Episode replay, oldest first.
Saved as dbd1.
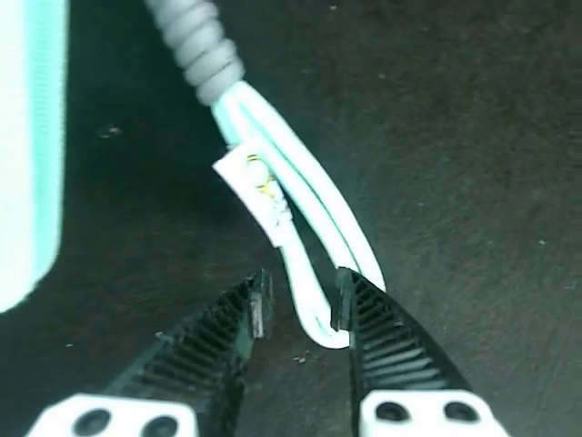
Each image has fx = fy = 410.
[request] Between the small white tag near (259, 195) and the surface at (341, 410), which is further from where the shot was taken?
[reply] the surface at (341, 410)
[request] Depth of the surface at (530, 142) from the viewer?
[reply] 14.7 cm
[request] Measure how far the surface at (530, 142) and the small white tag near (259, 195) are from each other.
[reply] 9.8 cm
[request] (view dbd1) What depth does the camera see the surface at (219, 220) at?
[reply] 14.9 cm
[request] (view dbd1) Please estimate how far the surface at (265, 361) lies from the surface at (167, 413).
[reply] 10.0 cm
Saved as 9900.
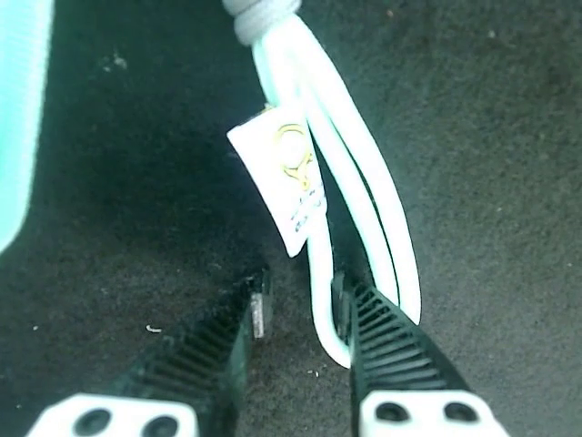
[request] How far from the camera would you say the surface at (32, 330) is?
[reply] 13.0 cm
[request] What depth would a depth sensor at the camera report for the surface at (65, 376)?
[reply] 13.8 cm
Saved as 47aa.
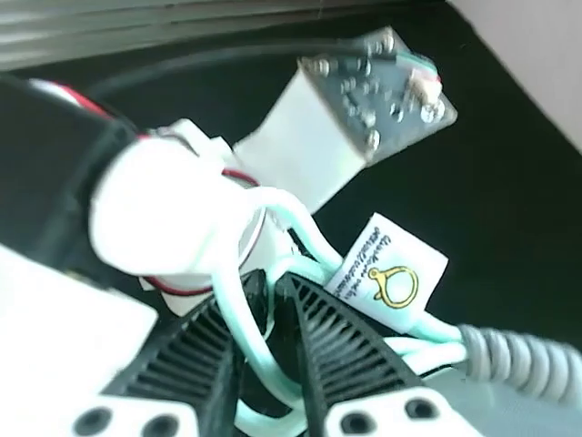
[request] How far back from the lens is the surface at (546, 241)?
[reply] 40.2 cm
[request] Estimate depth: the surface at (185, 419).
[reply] 7.3 cm
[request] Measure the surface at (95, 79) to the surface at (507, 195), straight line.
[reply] 46.6 cm
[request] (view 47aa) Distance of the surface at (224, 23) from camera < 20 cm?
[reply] no
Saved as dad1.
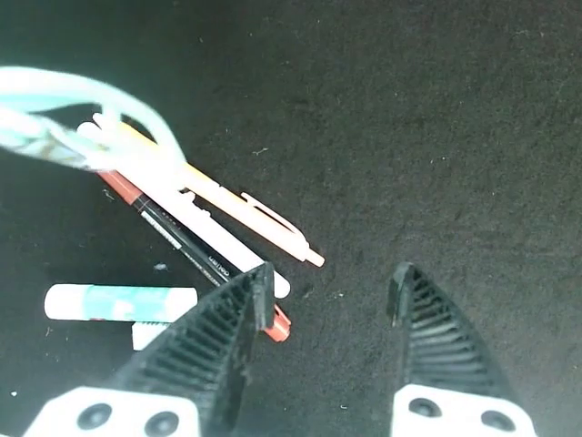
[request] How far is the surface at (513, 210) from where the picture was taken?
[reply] 23.8 cm
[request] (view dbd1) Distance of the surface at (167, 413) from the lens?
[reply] 7.2 cm
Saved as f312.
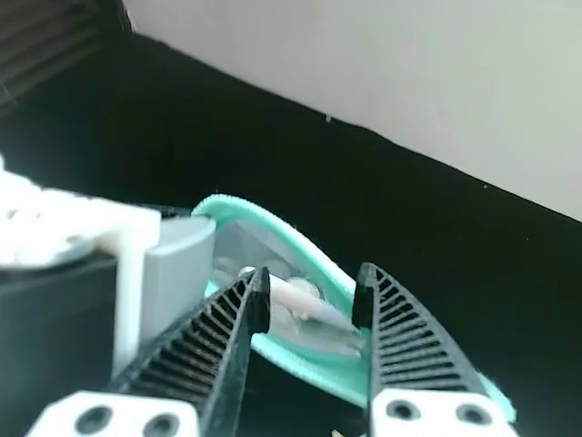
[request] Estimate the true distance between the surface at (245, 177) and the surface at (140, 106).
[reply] 18.3 cm
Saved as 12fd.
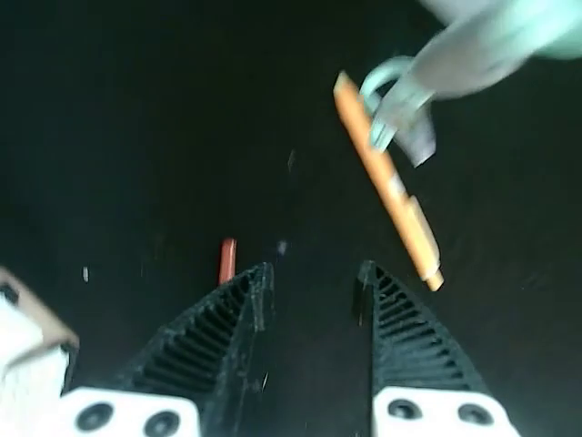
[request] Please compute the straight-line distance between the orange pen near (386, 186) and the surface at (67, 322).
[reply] 23.1 cm
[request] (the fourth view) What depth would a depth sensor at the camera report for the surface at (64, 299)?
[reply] 23.4 cm
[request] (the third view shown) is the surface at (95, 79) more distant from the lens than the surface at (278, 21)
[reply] no
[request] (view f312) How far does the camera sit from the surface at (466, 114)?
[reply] 35.6 cm
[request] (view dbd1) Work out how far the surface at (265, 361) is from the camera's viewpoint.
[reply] 16.9 cm
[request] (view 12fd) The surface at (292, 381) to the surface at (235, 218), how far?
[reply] 12.0 cm
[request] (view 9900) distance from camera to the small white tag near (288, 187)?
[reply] 9.7 cm
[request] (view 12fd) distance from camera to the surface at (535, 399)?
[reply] 29.4 cm
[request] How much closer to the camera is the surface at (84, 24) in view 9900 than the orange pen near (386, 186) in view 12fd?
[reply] 18.1 cm
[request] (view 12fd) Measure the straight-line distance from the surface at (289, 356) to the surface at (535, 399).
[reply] 17.9 cm
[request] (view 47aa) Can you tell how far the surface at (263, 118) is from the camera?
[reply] 45.6 cm
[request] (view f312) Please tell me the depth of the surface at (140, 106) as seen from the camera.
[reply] 50.5 cm
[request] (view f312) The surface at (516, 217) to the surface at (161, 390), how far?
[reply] 37.6 cm
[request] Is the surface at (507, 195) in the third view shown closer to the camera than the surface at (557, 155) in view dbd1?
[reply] no
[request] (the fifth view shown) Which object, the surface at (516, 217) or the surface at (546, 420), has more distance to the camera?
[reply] the surface at (516, 217)
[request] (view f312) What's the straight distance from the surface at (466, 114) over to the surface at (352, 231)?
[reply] 14.2 cm
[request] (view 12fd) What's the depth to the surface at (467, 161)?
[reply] 27.8 cm
